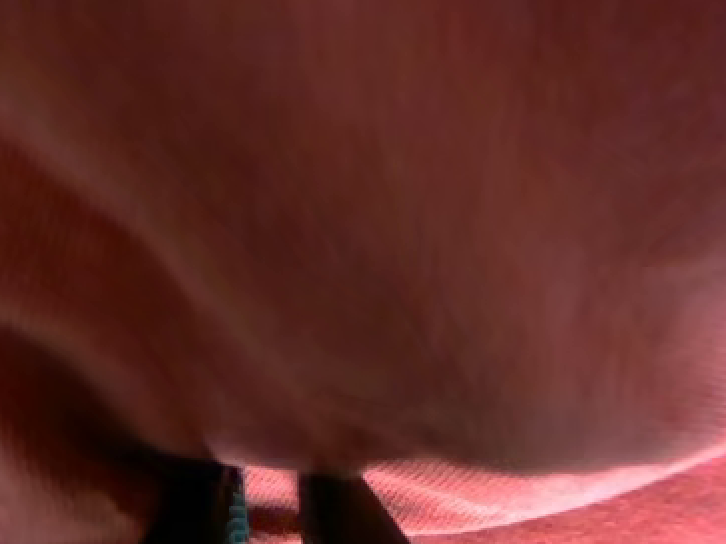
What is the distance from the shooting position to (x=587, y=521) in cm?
11.9

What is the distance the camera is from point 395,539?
0.224ft

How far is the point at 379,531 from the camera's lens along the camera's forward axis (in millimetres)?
69

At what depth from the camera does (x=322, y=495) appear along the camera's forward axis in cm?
8.1

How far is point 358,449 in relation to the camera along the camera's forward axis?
9.2 centimetres

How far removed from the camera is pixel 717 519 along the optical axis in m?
0.124
